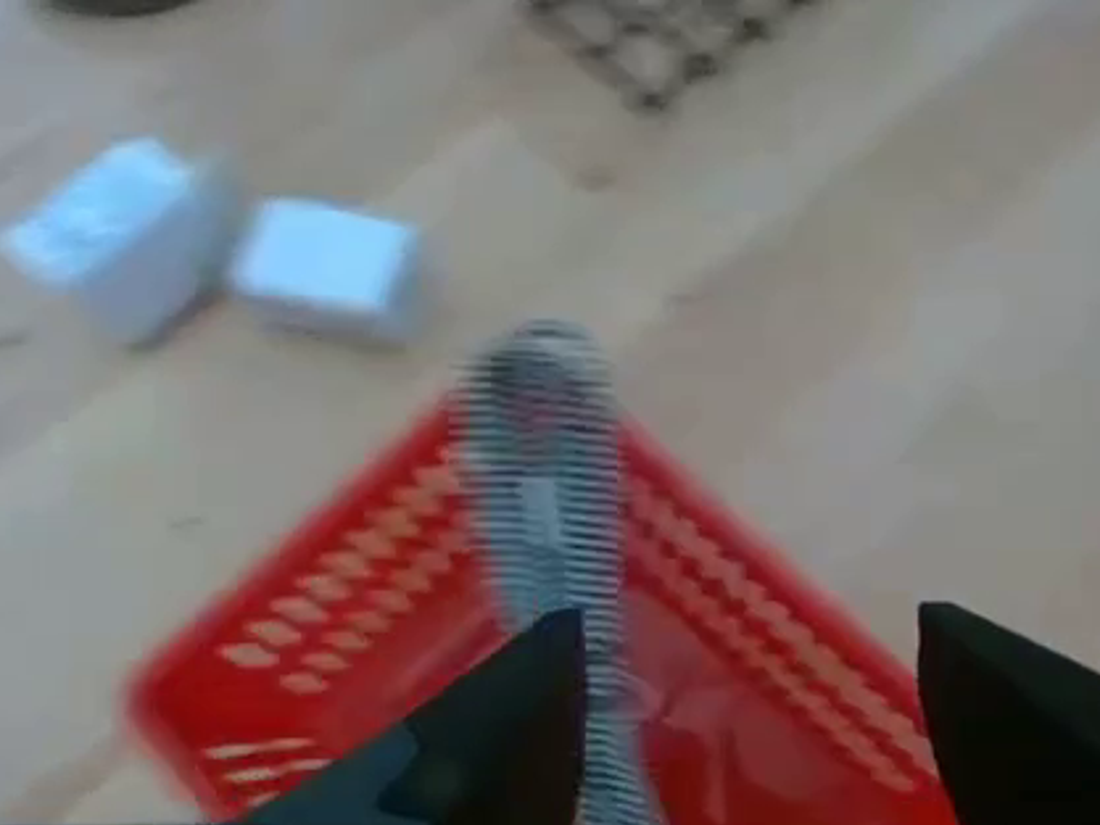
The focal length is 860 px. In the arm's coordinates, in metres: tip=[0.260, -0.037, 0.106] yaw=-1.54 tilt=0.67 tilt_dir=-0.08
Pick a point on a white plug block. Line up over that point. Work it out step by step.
White plug block: pixel (122, 241)
Spot straight below the gripper: (668, 698)
Error right in the image: about -0.148 m
Error up in the image: about 0.118 m
Image right, in the arm's axes = (cos(yaw), sin(yaw)) = (cos(-1.54), sin(-1.54)) = (0.031, -1.000)
Image up, in the arm's axes = (-sin(yaw), cos(yaw)) = (1.000, 0.031)
Move = error right * image right + error up * image up = -0.148 * (0.031, -1.000) + 0.118 * (1.000, 0.031) = (0.113, 0.152) m
New position = tip + move = (0.260, -0.037) + (0.113, 0.152) = (0.373, 0.115) m
Distance to move = sqrt(0.113^2 + 0.152^2) = 0.189 m
Lined up before moving (within 0.02 m)? 0.189 >= 0.02, so no
